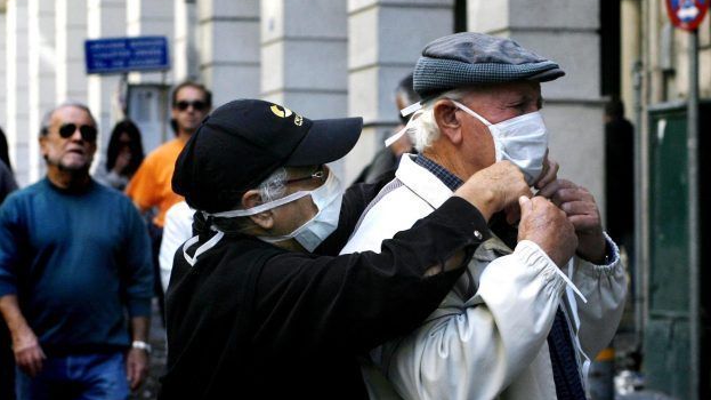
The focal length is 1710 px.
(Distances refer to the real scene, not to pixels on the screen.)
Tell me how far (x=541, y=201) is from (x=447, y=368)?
0.42 meters

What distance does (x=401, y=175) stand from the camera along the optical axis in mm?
3779

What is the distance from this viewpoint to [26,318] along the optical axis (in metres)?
7.09

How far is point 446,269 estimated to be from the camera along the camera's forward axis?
3.33 m

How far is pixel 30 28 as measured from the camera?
3833 centimetres

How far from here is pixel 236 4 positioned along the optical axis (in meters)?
18.9

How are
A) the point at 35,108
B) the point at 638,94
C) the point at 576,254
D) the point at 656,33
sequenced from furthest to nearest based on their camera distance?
the point at 35,108, the point at 638,94, the point at 656,33, the point at 576,254

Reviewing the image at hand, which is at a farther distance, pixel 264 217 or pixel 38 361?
pixel 38 361

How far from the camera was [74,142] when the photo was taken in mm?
7231

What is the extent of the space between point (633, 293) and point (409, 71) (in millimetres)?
3032

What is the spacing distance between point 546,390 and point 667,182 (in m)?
7.22

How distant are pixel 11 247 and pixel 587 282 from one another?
365 centimetres

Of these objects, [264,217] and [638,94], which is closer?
[264,217]

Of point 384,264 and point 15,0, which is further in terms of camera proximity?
point 15,0

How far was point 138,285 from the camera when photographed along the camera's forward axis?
7315 mm

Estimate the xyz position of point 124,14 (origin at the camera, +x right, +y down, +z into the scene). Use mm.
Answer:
(-3853, -3100, 28667)

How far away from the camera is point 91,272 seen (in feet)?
23.2

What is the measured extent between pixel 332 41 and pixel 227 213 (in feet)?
42.6

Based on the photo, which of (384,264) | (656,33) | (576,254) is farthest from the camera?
(656,33)

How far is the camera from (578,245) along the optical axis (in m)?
3.79

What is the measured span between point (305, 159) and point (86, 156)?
3765 millimetres

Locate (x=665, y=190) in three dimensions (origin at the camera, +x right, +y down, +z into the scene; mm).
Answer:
(1914, -60, 10549)

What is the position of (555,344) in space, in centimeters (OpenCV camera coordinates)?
(42, 31, 364)
